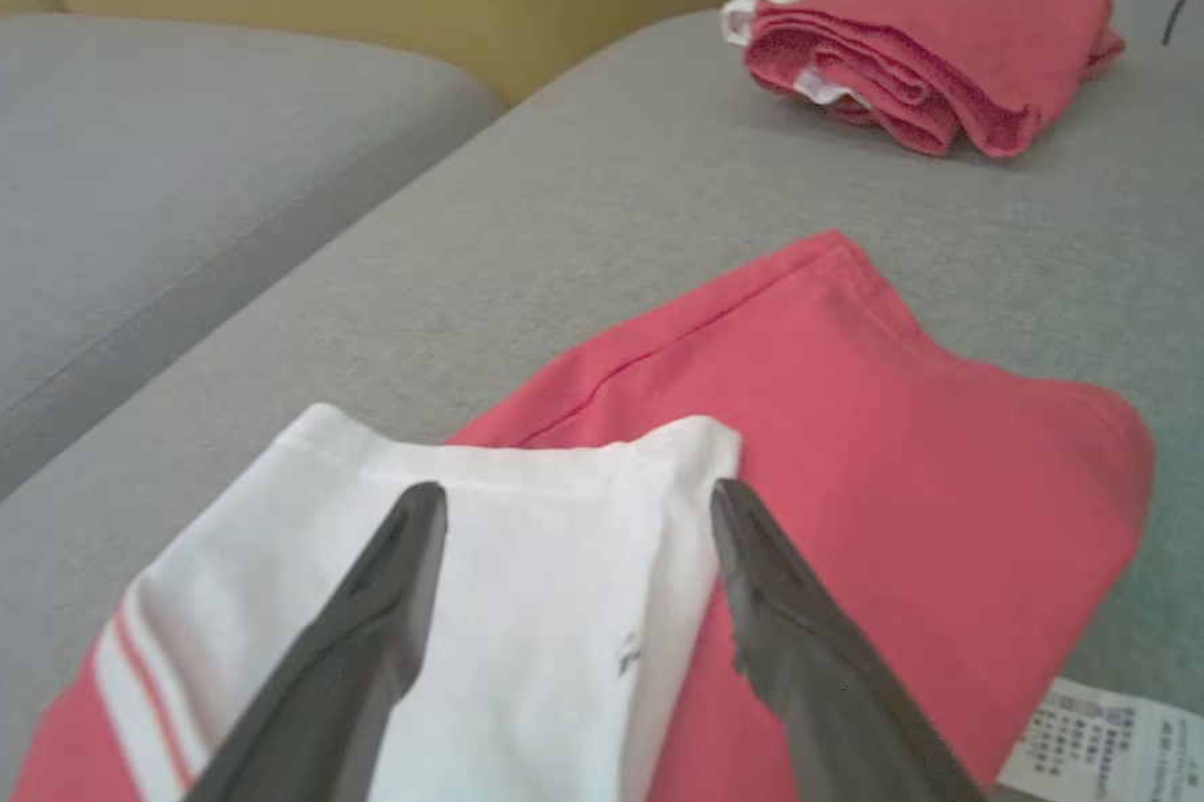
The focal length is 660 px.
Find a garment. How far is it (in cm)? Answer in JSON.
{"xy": [923, 63], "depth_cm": 26.3}
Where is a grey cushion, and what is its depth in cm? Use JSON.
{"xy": [1195, 264], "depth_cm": 22.8}
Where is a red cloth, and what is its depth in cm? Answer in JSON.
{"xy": [947, 475], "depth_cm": 14.8}
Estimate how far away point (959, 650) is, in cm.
12.5
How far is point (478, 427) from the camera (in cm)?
20.1
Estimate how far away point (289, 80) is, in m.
0.539
